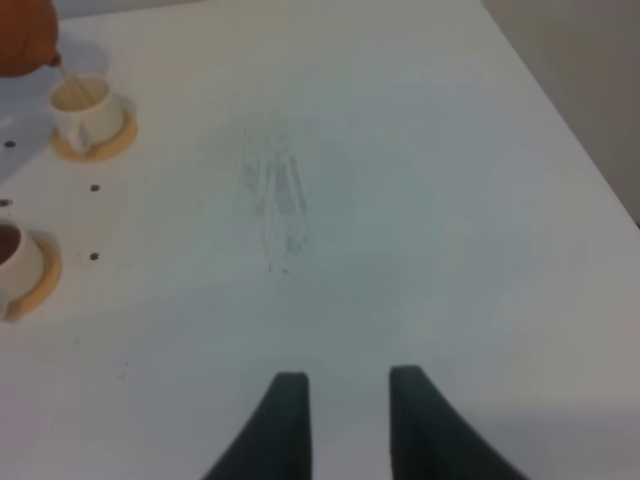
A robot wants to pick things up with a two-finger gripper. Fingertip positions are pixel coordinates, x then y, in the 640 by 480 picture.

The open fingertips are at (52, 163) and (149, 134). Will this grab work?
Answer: No

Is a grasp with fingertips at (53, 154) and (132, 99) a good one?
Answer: Yes

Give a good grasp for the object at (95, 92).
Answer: [[43, 135], [135, 106]]

